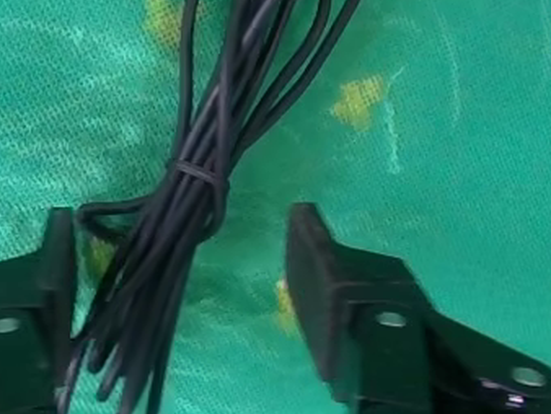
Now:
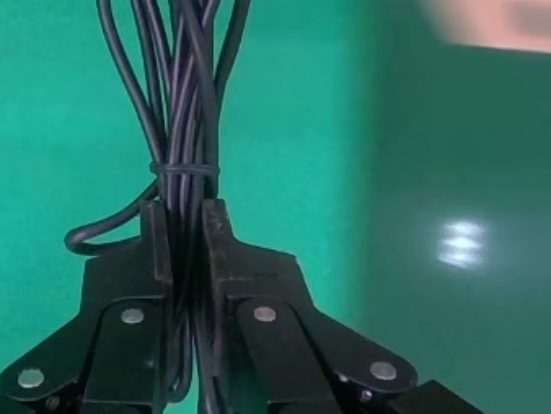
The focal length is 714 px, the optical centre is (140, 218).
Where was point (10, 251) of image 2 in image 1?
out of view
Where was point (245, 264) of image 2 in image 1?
on the gripper
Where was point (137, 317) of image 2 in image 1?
on the gripper
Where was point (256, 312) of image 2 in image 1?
on the gripper
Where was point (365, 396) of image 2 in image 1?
on the gripper
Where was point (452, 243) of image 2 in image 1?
out of view
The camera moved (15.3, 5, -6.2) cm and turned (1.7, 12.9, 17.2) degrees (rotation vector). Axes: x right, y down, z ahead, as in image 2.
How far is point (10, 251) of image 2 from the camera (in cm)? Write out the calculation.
Match in image 1: out of view, so can't triangulate
Estimated depth: about 32.3 cm
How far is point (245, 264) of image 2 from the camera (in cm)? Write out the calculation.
Match in image 1: it moves with the camera, so can't triangulate
Estimated depth: about 13.0 cm
